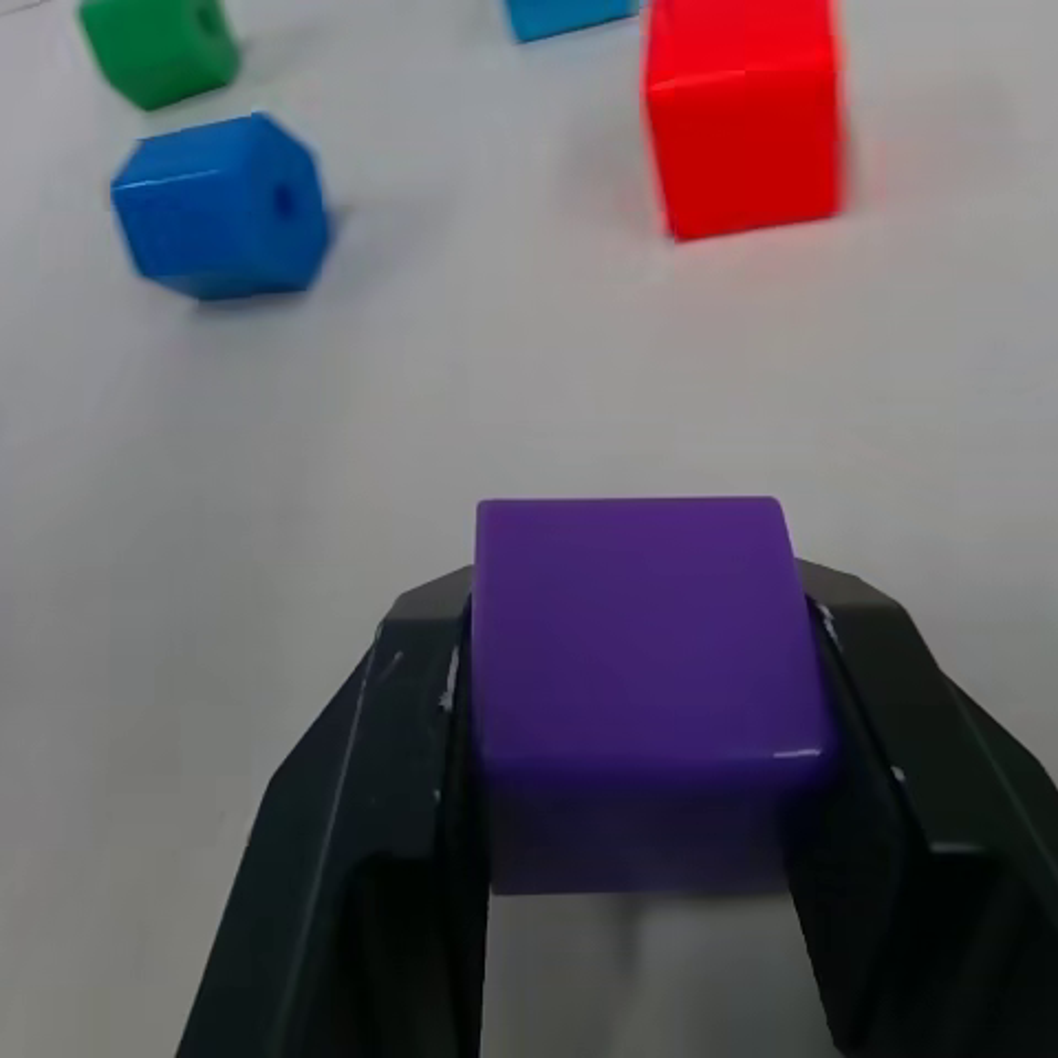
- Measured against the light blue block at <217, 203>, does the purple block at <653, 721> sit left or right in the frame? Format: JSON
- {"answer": "right"}
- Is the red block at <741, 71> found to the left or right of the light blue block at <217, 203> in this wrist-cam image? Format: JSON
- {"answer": "right"}
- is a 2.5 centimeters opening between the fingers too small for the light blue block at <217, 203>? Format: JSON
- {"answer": true}
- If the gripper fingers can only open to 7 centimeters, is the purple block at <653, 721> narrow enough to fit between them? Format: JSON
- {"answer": true}
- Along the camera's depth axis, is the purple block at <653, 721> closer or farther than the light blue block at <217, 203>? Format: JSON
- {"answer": "closer"}
